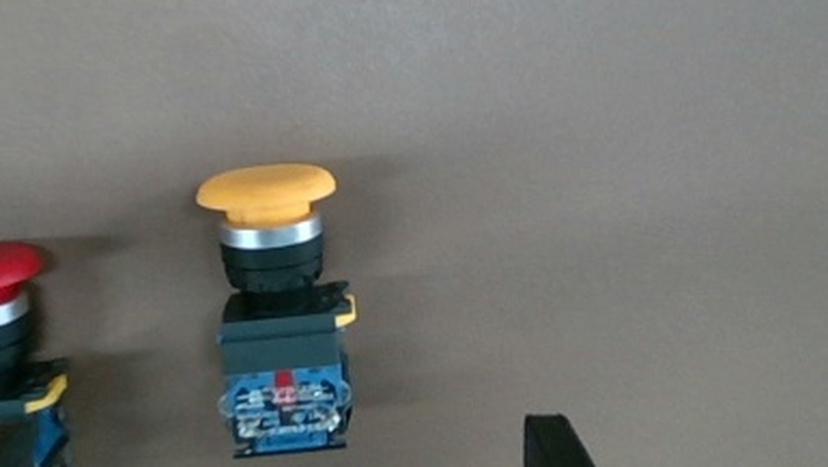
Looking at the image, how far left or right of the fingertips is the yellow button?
1.1 cm left
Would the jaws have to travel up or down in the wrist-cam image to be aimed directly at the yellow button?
up
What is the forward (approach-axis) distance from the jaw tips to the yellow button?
7.4 cm
